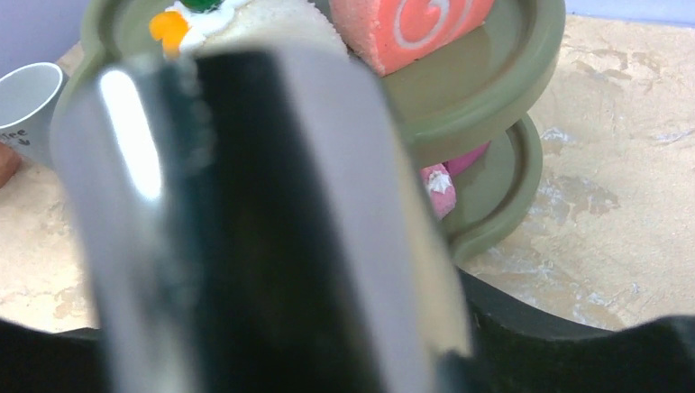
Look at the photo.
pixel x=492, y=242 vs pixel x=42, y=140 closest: pixel x=492, y=242
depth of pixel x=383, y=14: 13.3 cm
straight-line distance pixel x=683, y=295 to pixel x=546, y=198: 8.8 cm
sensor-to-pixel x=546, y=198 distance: 25.9 cm
